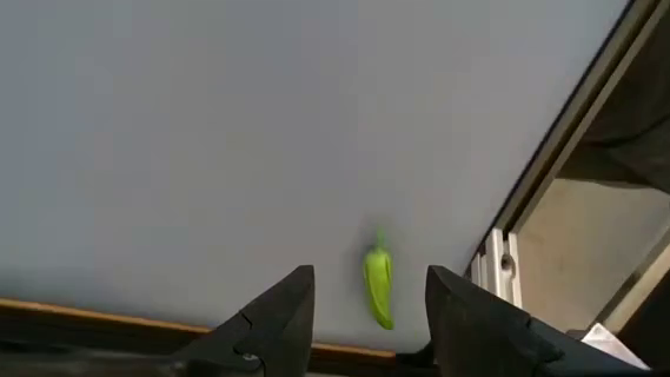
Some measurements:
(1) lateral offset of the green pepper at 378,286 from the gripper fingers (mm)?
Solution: 20 millimetres right
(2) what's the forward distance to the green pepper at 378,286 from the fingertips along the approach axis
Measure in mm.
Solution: 87 millimetres
